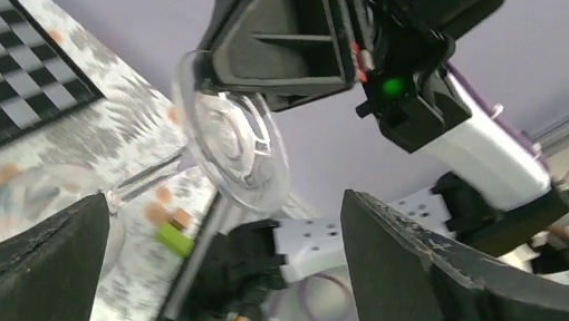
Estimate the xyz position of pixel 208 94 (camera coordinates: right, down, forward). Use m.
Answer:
(-0.031, -0.026, 0.188)

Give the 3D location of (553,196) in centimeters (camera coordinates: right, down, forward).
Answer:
(25.8, 3.4, 49.2)

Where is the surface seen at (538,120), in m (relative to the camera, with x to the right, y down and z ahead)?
(0.386, -0.062, 0.775)

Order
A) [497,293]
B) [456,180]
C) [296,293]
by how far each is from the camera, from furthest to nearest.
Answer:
[296,293], [456,180], [497,293]

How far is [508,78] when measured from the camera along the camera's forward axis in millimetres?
745

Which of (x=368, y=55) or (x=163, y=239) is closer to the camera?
(x=368, y=55)

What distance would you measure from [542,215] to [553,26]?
1.088 ft

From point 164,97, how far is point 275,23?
642mm

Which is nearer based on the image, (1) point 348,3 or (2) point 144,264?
(1) point 348,3

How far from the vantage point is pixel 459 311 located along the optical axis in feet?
0.253

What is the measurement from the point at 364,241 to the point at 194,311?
1.748ft

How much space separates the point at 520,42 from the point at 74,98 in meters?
0.642

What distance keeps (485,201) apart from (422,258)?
45.8 centimetres

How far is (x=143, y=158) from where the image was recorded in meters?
0.713

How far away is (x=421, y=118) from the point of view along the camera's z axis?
35.7 cm

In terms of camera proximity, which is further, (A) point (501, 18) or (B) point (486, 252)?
(A) point (501, 18)

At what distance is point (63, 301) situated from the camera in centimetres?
10.4

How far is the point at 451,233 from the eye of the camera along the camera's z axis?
0.536m

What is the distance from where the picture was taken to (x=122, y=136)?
27.89 inches

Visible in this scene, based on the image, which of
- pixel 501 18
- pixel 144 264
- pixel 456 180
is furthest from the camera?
pixel 501 18

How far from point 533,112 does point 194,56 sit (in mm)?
715

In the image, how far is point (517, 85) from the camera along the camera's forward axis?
0.749m

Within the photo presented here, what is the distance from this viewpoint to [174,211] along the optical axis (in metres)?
0.683
